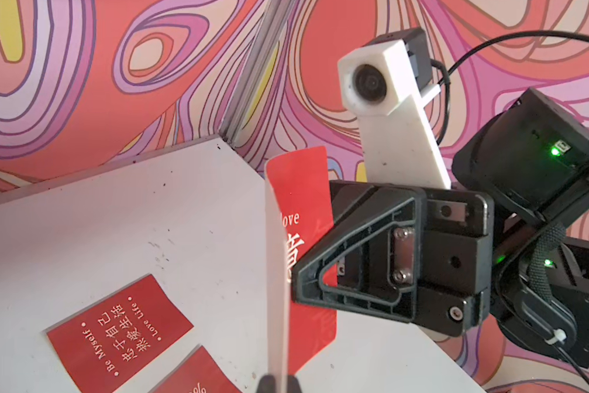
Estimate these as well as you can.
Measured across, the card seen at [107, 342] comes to 3.7 inches.
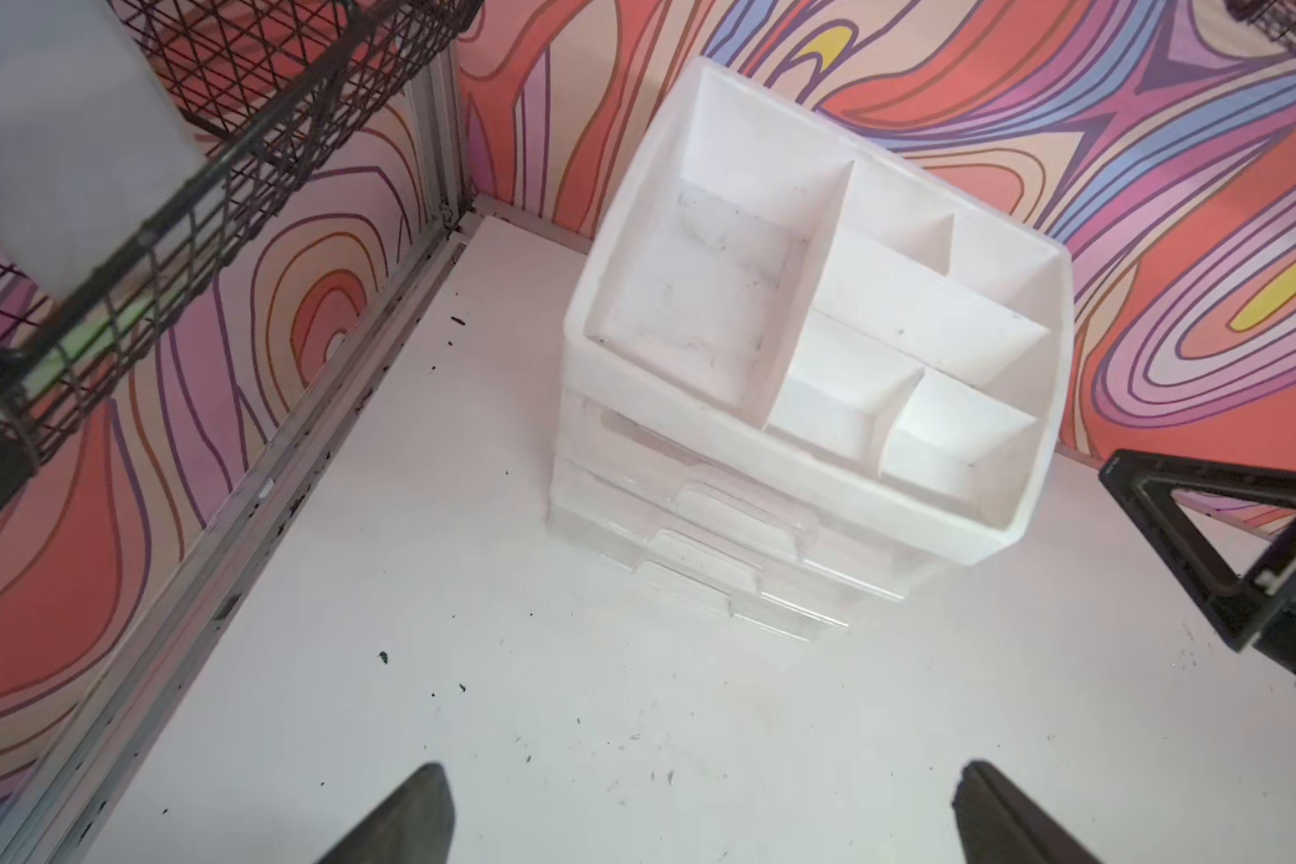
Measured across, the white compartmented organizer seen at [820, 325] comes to 9.0 inches.
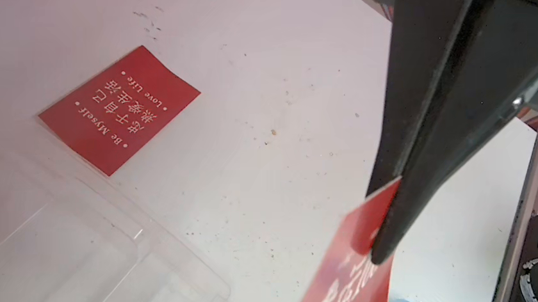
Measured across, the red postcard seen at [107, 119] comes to 3.8 inches.
